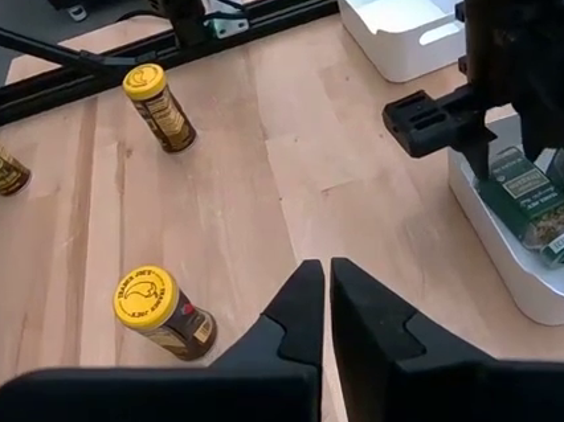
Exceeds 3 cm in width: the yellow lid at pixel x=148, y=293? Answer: yep
